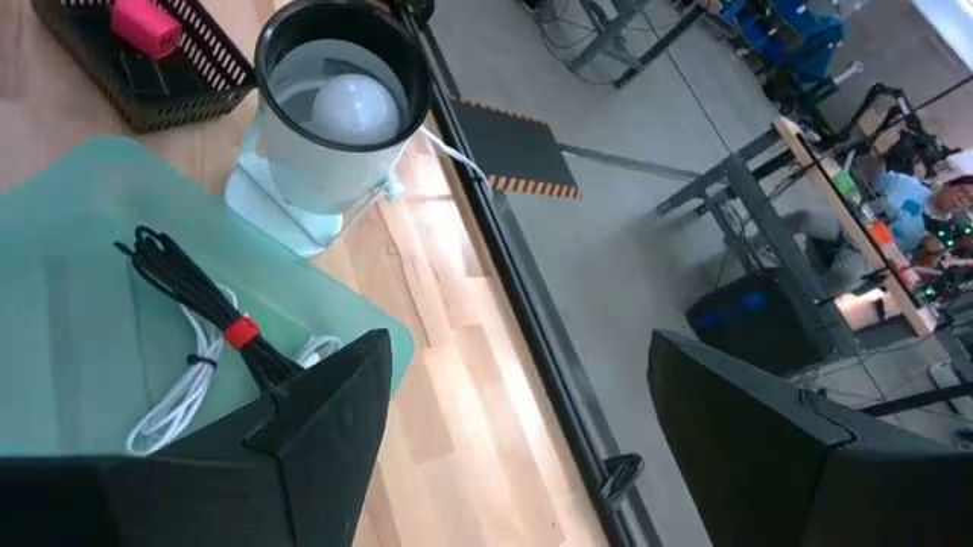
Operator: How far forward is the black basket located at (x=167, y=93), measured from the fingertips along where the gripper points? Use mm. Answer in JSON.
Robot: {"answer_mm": 341}
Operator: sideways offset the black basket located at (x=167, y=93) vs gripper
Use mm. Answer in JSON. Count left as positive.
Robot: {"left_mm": 274}
